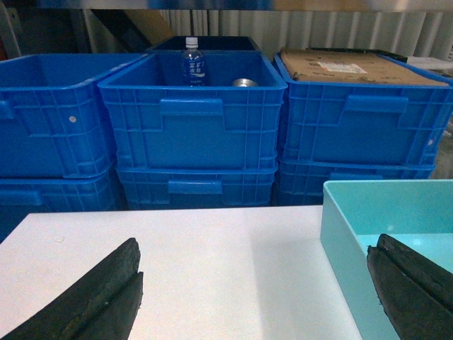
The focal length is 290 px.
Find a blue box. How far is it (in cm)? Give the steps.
Pixel: (219, 125)
Edge pixels: (109, 109), (278, 111)
Apparent size = sqrt((278 - 109)^2 + (111 - 109)^2) = 169 px
Real size: about 28.6 cm
Depth = focal length * real size / apparent size = 290 * 28.6 / 169 = 49.1 cm
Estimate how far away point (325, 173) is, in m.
0.58
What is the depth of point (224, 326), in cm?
32.8
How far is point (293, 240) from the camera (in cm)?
45.2
